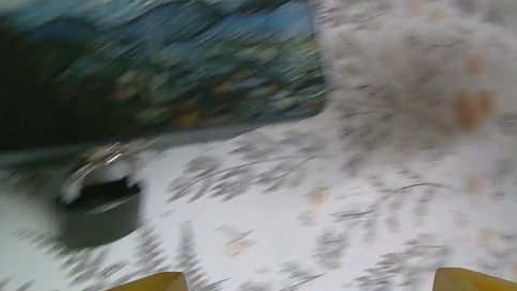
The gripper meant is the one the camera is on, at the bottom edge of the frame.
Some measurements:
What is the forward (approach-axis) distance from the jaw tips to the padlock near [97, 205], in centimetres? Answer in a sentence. The forward offset of the padlock near [97, 205] from the gripper's fingertips along the gripper's axis is 6 cm.
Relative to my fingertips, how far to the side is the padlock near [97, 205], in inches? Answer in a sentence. The TCP must translate sideways to align with the padlock near [97, 205], by 3 in to the left.
